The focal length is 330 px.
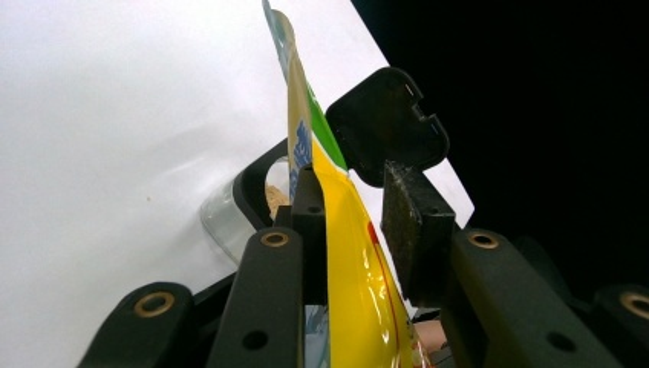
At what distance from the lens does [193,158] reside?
0.897 ft

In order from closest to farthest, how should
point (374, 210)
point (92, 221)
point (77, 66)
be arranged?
point (92, 221) < point (77, 66) < point (374, 210)

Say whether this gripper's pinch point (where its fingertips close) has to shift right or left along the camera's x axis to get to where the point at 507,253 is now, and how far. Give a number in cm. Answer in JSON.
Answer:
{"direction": "right", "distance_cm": 2.9}

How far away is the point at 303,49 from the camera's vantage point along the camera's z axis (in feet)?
1.29

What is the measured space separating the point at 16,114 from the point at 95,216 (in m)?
0.08

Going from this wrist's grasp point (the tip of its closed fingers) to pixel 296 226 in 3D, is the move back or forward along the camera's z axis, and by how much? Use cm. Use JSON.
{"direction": "back", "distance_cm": 2.9}

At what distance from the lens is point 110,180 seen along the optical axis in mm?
232

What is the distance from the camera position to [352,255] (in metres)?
0.08

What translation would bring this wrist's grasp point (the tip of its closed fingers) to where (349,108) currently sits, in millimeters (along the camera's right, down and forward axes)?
(8, -55, 119)

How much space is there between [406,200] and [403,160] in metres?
0.15

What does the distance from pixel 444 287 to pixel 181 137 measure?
24.9cm

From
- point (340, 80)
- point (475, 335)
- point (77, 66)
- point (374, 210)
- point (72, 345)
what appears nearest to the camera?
point (475, 335)

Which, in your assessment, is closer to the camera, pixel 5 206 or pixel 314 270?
pixel 314 270

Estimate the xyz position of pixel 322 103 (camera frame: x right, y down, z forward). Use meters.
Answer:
(-0.003, -0.094, 0.386)

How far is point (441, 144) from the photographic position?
0.21 metres

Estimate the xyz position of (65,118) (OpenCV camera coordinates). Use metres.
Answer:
(-0.178, -0.045, 0.226)

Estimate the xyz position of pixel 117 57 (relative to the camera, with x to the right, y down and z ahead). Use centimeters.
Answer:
(-16.3, -10.0, 25.9)

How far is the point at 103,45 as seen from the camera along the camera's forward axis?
0.26 metres

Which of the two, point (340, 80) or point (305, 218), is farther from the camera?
point (340, 80)

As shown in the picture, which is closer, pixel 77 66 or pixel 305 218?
pixel 305 218

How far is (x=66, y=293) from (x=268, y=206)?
0.13 metres

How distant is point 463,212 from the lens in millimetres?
502

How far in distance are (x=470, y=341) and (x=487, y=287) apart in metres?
0.02

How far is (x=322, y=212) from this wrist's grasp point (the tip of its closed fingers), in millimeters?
30

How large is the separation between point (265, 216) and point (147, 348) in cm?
15.8

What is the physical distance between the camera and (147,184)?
0.25 metres

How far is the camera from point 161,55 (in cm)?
28.2
